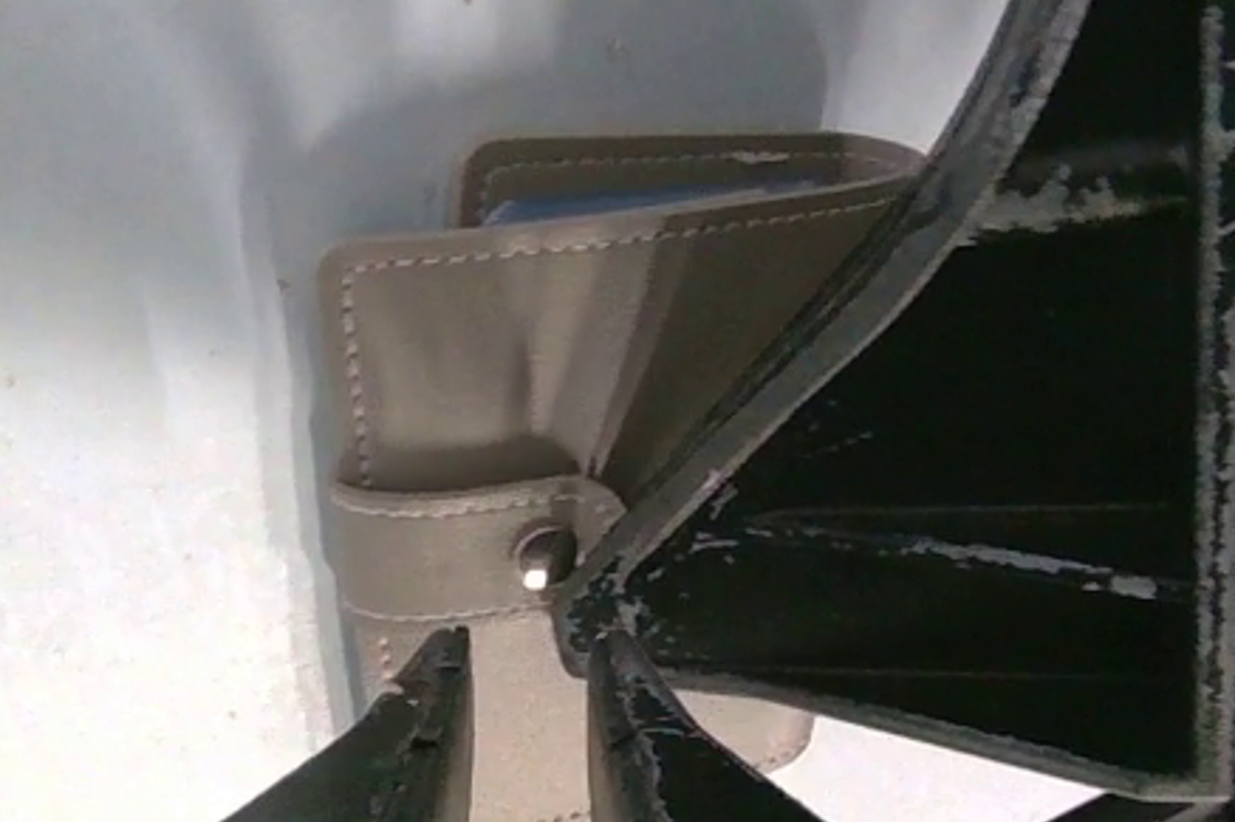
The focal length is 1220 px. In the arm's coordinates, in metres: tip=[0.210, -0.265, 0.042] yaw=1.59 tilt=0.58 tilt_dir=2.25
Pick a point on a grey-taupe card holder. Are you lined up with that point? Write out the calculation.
Grey-taupe card holder: at (544, 334)
Going straight down, the gripper lands at: (462, 584)
Offset right in the picture ~ 0.013 m
Offset up in the picture ~ 0.033 m
Picture right, in the arm's axes = (cos(yaw), sin(yaw)) = (cos(1.59), sin(1.59)) = (-0.019, 1.000)
Picture up, in the arm's axes = (-sin(yaw), cos(yaw)) = (-1.000, -0.019)
Move = offset right * picture right + offset up * picture up = 0.013 * (-0.019, 1.000) + 0.033 * (-1.000, -0.019) = (-0.033, 0.012) m
Target = tip + move = (0.210, -0.265) + (-0.033, 0.012) = (0.177, -0.253) m
Length of the move = sqrt((-0.033)**2 + 0.012**2) = 0.035 m
Lined up (within 0.02 m)? 0.035 >= 0.02, so no
